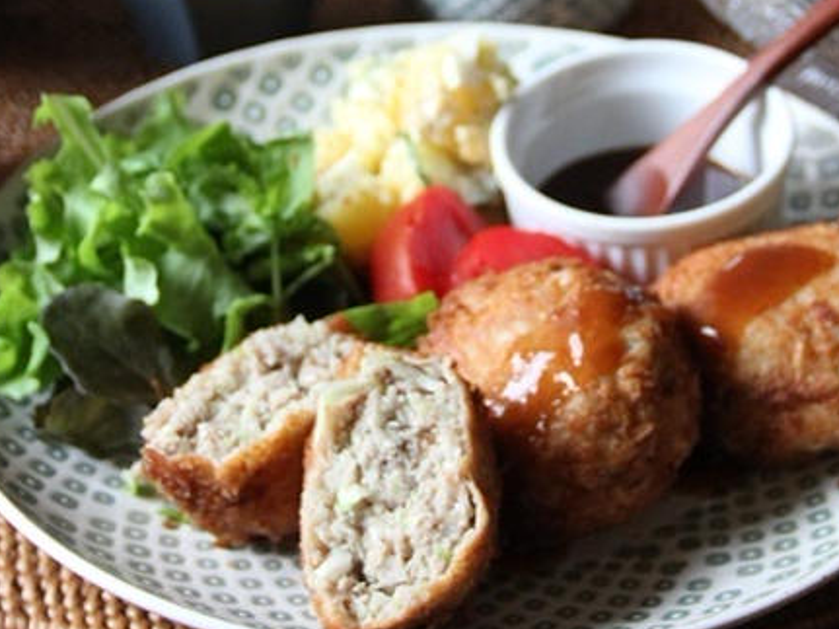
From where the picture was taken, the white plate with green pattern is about 67.2 centimeters away.
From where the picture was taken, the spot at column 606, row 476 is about 67.4 centimeters away.
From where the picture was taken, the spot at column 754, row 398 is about 69.3 centimeters away.
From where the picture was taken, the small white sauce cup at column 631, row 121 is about 78.8 centimeters away.
